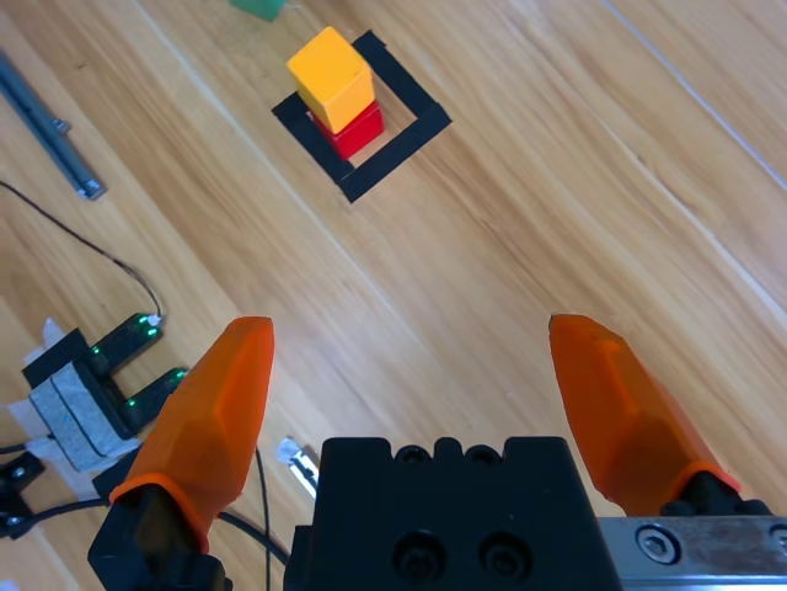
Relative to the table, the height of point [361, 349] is 0 centimetres.
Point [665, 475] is 26 centimetres above the table.
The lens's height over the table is 36 centimetres.
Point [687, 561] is 29 centimetres above the table.
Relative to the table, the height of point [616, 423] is 25 centimetres.
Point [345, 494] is 29 centimetres above the table.
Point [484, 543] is 29 centimetres above the table.
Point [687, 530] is 28 centimetres above the table.
